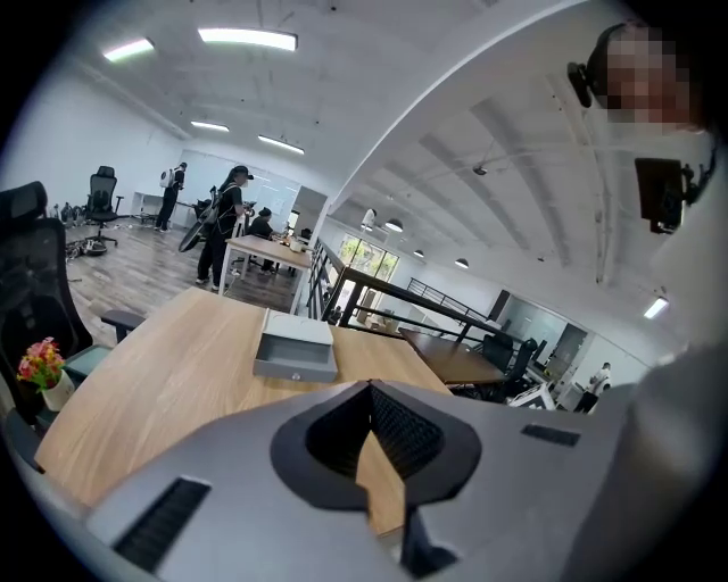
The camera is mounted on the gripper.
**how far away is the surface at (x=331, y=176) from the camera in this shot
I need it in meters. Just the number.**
4.28

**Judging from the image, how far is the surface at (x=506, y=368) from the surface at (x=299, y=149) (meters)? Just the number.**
5.57

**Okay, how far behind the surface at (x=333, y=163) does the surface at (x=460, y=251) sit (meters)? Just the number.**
1.99

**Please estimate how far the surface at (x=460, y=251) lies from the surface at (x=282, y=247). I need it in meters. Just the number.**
6.20

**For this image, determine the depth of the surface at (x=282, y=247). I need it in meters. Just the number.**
2.35

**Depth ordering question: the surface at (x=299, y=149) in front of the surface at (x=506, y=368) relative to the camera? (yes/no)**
No

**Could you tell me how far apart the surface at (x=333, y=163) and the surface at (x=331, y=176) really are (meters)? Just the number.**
0.39

